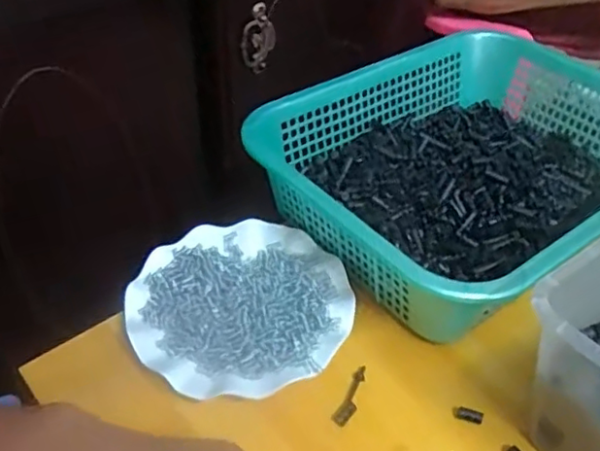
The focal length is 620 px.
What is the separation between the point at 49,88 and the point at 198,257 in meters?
0.31

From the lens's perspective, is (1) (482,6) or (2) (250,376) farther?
(1) (482,6)

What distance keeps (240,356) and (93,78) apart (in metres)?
0.42

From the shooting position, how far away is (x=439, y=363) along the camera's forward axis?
19.75 inches

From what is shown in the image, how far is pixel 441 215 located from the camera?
574 millimetres

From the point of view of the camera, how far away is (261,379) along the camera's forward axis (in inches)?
18.30

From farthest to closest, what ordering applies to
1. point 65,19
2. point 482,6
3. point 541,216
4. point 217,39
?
point 482,6, point 217,39, point 65,19, point 541,216

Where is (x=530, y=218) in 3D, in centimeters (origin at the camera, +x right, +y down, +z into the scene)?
(20.8, -0.7, 56.1)

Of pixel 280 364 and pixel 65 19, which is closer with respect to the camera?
pixel 280 364

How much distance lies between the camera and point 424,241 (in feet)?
1.77

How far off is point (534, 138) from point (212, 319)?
16.97 inches

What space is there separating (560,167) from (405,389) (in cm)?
33.3

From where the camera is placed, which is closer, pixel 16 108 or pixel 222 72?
pixel 16 108

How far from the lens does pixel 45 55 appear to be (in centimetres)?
66.1

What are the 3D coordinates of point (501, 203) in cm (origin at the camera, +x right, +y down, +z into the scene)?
(18.7, -2.0, 57.6)

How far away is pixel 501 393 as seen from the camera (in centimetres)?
47.8

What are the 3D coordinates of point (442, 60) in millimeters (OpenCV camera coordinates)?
(164, -190, 718)

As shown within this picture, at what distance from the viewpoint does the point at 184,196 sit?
958mm

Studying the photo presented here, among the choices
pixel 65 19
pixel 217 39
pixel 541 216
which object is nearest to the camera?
pixel 541 216

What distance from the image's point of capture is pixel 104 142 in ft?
2.73

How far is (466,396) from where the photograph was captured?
0.48 meters

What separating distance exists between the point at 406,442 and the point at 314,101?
0.34 meters

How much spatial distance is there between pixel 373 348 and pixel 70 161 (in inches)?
20.48
